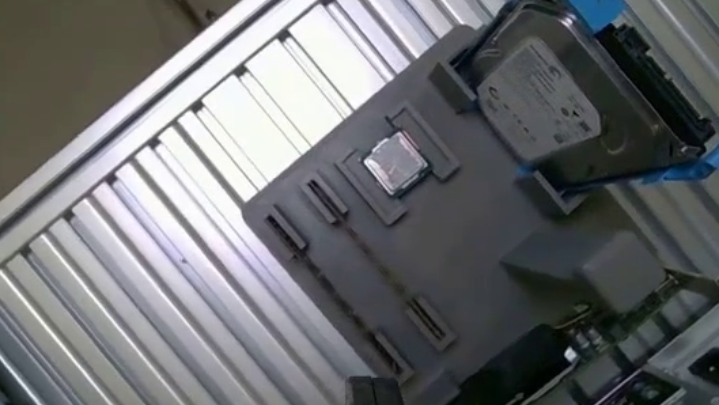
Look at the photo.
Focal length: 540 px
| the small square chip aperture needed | 0.034 m |
